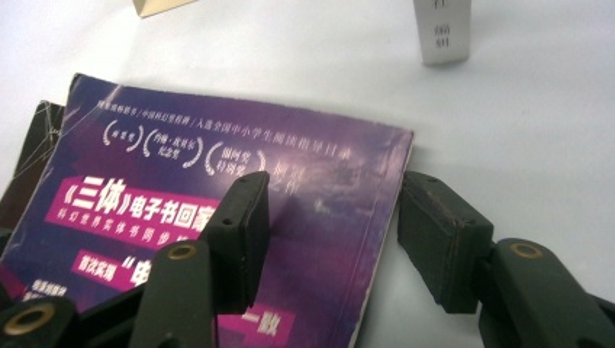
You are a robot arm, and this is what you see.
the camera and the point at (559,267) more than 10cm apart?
no
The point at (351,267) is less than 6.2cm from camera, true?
no
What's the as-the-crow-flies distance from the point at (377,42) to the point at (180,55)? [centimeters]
13.1cm
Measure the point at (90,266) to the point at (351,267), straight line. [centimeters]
12.5cm
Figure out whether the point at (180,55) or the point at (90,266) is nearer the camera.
the point at (90,266)
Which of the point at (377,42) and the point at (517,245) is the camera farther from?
the point at (377,42)
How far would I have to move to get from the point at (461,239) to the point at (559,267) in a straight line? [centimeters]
1.8cm
